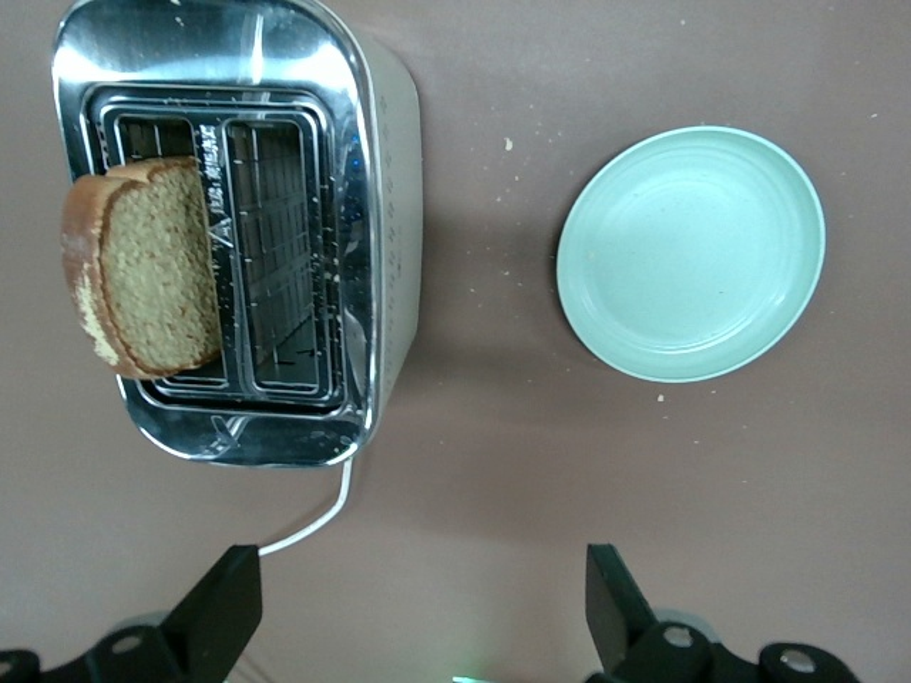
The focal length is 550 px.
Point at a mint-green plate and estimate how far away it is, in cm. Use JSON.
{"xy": [691, 255], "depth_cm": 43.7}
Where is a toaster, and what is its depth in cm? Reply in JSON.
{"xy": [292, 110], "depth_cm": 25.0}
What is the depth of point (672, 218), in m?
0.43
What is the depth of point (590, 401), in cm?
49.7
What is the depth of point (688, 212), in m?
0.42
